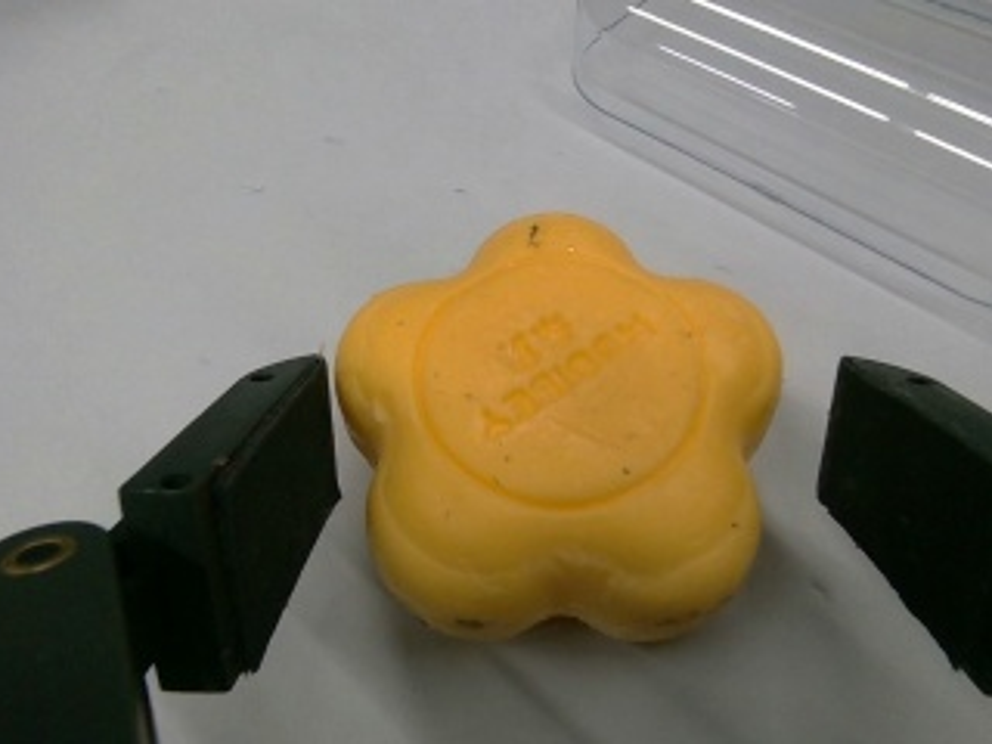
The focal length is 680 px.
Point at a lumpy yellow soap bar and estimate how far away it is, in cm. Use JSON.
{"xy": [559, 379], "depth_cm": 8.7}
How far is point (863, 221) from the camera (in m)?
0.14
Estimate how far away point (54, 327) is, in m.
0.14
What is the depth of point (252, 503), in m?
0.07
